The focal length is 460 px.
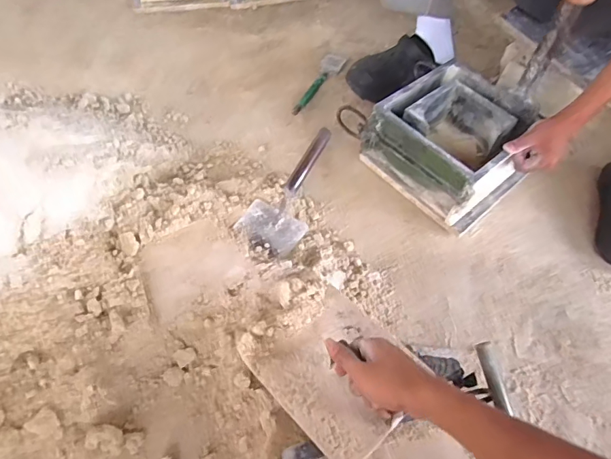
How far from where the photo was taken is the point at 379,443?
1.698ft

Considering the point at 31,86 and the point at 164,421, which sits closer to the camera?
the point at 164,421

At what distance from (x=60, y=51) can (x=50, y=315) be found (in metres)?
0.708

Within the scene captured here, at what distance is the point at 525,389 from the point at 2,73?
3.930 feet

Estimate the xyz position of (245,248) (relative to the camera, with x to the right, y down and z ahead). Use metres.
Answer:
(-0.096, 0.030, 0.726)

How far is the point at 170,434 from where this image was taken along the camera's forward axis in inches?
24.96

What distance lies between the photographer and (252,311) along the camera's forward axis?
65.4cm

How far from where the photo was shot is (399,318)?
74.1cm

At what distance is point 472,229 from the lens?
2.740ft

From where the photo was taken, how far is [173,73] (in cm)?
104.9

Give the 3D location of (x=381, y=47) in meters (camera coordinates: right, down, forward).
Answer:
(0.183, -0.438, 1.100)

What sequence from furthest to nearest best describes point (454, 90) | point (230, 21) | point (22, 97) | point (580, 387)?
point (230, 21) → point (22, 97) → point (454, 90) → point (580, 387)

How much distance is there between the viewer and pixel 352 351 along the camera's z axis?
53.3 cm

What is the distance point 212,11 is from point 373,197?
2.307 feet

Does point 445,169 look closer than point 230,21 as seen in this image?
Yes

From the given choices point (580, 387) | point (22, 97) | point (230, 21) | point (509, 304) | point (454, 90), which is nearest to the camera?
point (580, 387)

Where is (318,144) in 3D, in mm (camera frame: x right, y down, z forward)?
(23, -146, 781)

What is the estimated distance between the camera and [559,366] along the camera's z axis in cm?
71.9

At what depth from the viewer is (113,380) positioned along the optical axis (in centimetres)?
63.0

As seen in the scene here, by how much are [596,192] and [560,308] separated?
0.287 m

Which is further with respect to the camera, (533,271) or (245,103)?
(245,103)

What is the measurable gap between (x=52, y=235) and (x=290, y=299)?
1.246 ft

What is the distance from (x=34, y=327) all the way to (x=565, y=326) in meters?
0.807
